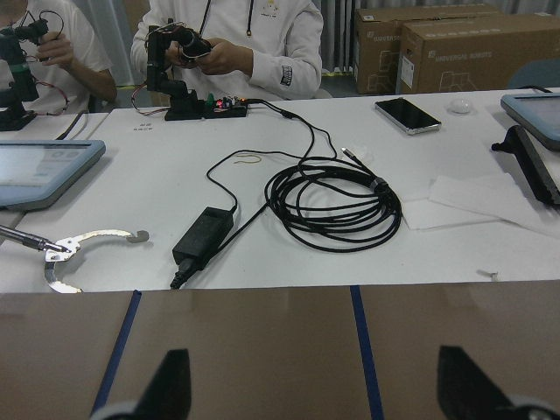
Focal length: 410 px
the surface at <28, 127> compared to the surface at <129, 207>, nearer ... the surface at <129, 207>
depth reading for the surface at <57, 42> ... 1.061 m
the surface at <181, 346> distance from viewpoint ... 0.395 m
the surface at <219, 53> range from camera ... 1.077 m
